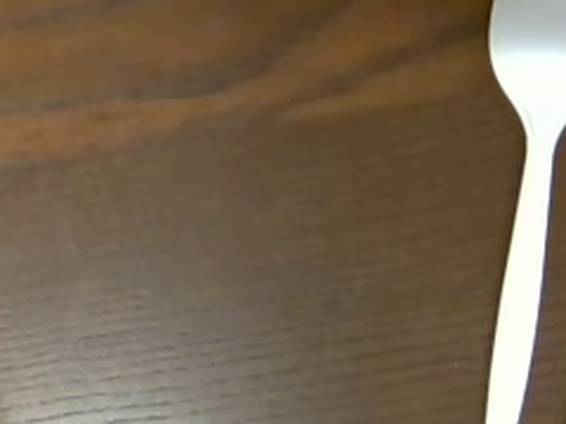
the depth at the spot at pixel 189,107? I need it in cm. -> 25.2 centimetres
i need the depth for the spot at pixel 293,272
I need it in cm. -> 25.7 centimetres
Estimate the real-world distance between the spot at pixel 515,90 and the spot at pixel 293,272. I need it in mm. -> 88 millimetres
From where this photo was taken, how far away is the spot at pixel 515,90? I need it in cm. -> 25.4 centimetres
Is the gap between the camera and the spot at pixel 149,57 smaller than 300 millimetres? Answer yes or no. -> yes
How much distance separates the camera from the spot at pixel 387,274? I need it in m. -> 0.258 metres
